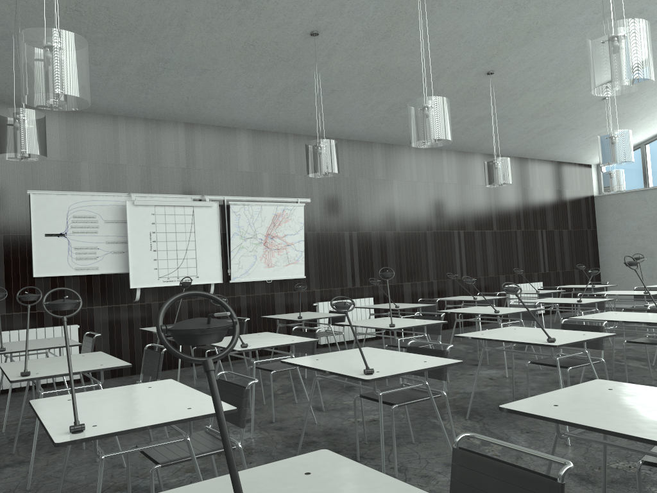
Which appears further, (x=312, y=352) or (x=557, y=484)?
(x=312, y=352)

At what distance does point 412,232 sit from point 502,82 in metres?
2.79

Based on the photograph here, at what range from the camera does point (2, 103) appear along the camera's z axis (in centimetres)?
645

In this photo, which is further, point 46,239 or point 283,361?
point 46,239

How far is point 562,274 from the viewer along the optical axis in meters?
12.1

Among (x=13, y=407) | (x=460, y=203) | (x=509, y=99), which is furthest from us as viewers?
(x=460, y=203)

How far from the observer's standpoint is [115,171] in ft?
23.2

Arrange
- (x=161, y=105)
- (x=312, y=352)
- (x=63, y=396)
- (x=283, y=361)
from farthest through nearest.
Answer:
(x=161, y=105), (x=312, y=352), (x=283, y=361), (x=63, y=396)

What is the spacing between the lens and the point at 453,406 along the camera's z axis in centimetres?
482

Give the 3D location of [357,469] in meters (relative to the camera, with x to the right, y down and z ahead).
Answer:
(0.08, 0.64, 1.62)

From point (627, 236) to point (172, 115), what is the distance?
392 inches

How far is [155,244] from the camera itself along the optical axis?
23.1ft

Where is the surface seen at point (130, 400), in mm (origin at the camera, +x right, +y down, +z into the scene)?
(-921, 718, 2647)

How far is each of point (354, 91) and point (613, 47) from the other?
469 centimetres

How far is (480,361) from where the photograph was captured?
436 cm

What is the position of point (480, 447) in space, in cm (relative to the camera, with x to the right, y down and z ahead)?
(100, 132, 375)

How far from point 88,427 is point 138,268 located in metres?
4.92

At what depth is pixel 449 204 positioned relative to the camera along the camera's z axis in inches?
406

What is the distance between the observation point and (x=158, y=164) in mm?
7383

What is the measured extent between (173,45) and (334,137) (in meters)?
3.36

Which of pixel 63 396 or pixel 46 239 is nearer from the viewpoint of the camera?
pixel 63 396

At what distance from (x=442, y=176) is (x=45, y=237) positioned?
659 cm

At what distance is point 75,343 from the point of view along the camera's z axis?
16.8ft
